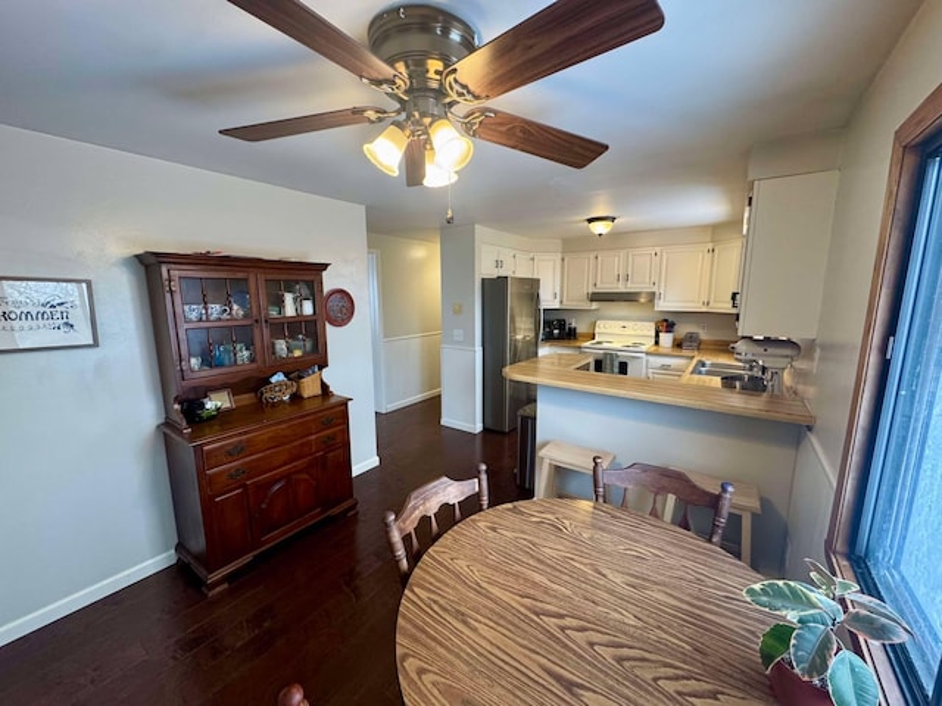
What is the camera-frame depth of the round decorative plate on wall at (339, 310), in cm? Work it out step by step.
Edge pixels: (339, 288), (339, 327)
Actual size across the line of sight ≈ 30.9 cm
Size in the image = 327 − 288 = 39 px
Focal length ≈ 380 px
Distance = focal length × actual size ÷ size in the image = 380 × 30.9 ÷ 39 = 301.1 cm
